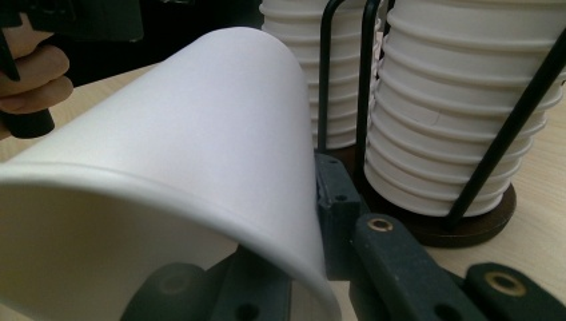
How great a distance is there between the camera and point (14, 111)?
6.50 inches

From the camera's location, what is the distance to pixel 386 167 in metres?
0.17

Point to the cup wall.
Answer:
(202, 149)

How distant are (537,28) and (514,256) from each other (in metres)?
0.12

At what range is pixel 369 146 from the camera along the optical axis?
188 millimetres

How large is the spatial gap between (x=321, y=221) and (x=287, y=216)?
0.81 inches

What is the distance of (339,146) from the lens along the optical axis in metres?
0.23

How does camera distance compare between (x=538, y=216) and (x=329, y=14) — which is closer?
(x=329, y=14)

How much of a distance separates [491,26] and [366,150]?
0.10m

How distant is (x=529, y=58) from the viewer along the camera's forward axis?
0.11m

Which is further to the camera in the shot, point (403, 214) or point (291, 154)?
point (403, 214)

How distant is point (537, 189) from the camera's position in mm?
204

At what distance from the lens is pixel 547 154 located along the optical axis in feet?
0.76

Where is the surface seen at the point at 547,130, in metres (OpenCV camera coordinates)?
(0.238, -0.027, 0.259)

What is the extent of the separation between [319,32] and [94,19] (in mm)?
123

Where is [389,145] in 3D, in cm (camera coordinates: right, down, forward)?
(6.1, -0.9, 16.6)

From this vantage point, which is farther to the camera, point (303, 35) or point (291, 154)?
point (303, 35)

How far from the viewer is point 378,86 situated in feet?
0.55
